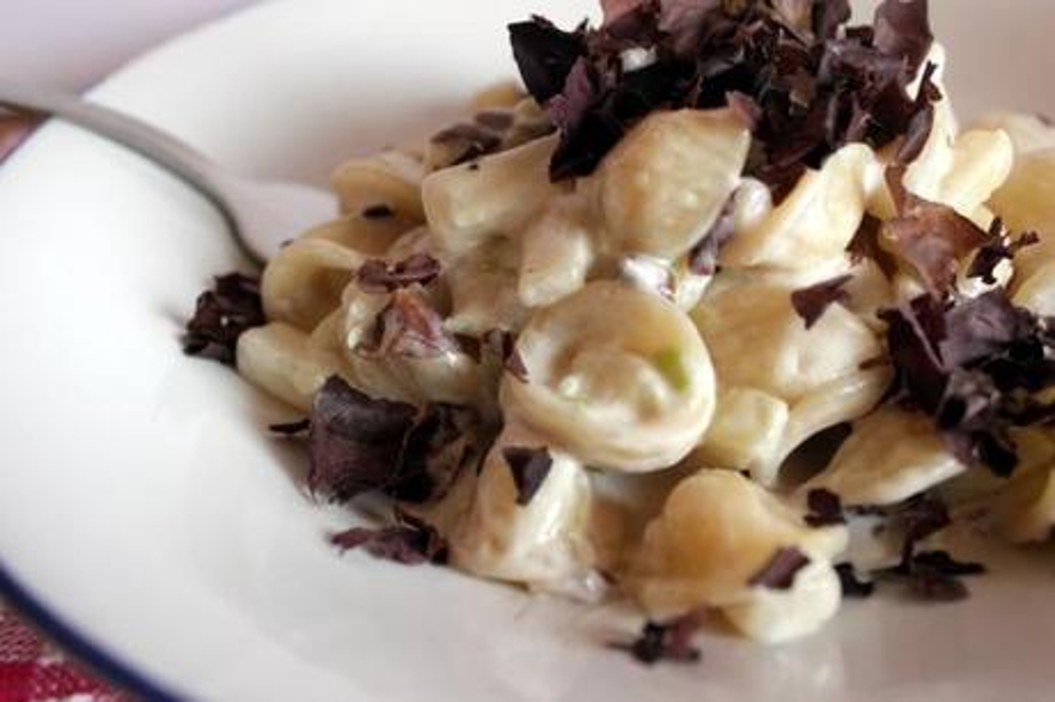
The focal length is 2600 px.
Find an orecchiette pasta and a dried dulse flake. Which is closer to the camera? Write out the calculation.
Orecchiette pasta: at (721, 547), depth ≈ 25.3 cm
Dried dulse flake: at (223, 317), depth ≈ 30.4 cm
Compare the depths: 25.3 < 30.4
Closer: orecchiette pasta
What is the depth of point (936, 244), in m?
0.27
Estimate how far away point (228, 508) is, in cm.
26.9
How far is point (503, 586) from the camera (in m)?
0.26
